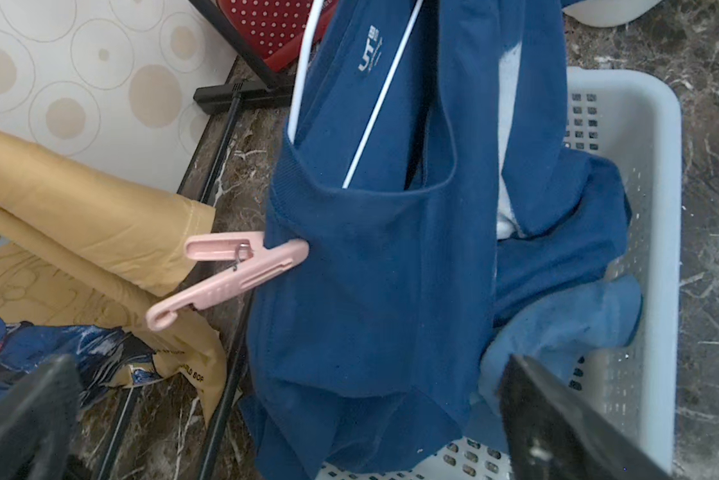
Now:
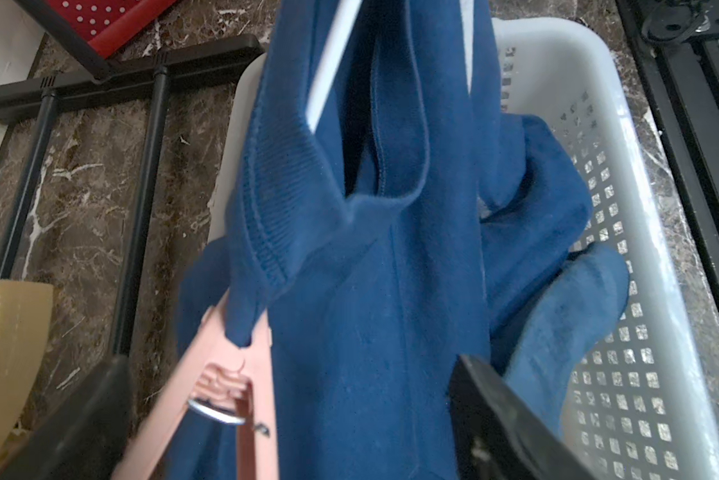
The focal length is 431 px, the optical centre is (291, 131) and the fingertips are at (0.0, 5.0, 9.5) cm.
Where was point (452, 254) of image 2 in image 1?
[468, 253]
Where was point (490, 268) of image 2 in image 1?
[503, 270]
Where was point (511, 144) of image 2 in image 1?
[566, 180]
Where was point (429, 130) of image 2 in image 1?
[457, 156]
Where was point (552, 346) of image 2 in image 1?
[531, 331]
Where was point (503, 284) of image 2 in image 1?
[515, 285]
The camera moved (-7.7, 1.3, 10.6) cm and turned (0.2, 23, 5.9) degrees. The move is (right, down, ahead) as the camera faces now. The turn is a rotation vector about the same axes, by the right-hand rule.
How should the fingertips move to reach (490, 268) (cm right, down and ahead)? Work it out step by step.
In image 1: (503, 270)
Lens distortion: small
Without the rotation = (503, 270) rotated by (-0.2, -23, -5.9) degrees = (327, 245)
Shift in x = 327 - 490 = -163 px
Pixels from centre = 327 - 291 = 36 px
Depth = (focal length * move right - pixels from centre * move ahead) / shift = (431 * (-7.7) - 36 * 10.6) / (-163) = (-3318.7 - 381.6) / (-163) = -3700.3 / (-163) = 22.7 cm
Right of the camera ≈ 10.5 cm
Down from the camera ≈ 6.7 cm
Offset = (right, down, depth) - fingertips = (10.5, 6.7, 22.7) - (0.0, 5.0, 9.5) = (10.5, 1.7, 13.2) cm
Between the fingers? no
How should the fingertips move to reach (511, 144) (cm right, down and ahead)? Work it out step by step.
In image 1: (566, 180)
Lens distortion: small
Without the rotation = (566, 180) rotated by (-0.2, -23, -5.9) degrees = (367, 158)
Shift in x = 367 - 511 = -144 px
Pixels from centre = 367 - 291 = 76 px
Depth = (focal length * move right - pixels from centre * move ahead) / shift = (431 * (-7.7) - 76 * 10.6) / (-144) = (-3318.7 - 805.6) / (-144) = -4124.3 / (-144) = 28.6 cm
Right of the camera = (x - centre x) * depth / focal length = (511 - 291) * 28.6 / 431 = 14.6 cm
Down from the camera = (y - centre y) * depth / focal length = (144 - 131) * 28.6 / 431 = 0.9 cm
Offset = (right, down, depth) - fingertips = (14.6, 0.9, 28.6) - (0.0, 5.0, 9.5) = (14.6, -4.1, 19.1) cm
Between the fingers? no
